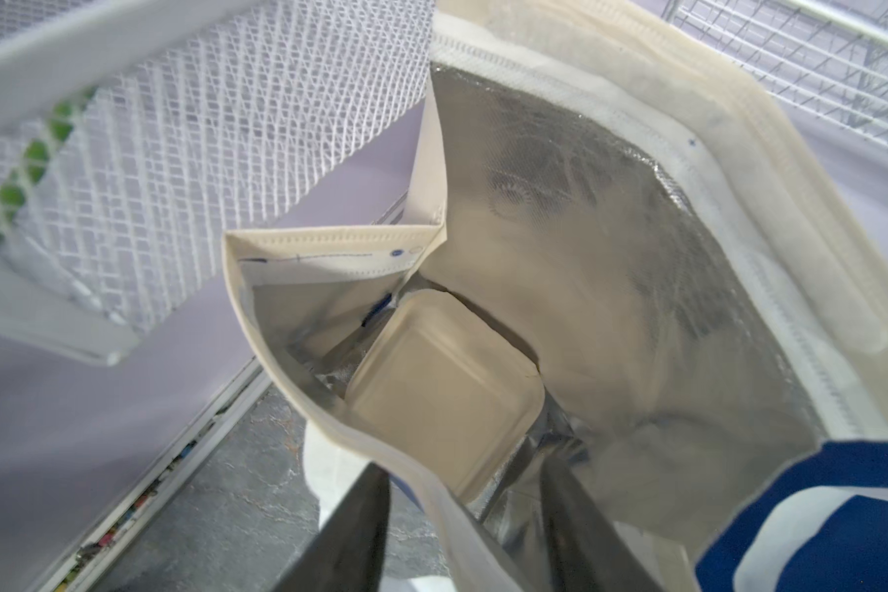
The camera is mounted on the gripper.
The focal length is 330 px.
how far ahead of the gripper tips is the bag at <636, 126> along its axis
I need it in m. Around 0.067 metres to go.
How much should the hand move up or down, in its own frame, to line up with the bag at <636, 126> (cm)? It's 8.4 centimetres up.
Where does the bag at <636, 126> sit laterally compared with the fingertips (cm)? Close to 6.3 centimetres right.
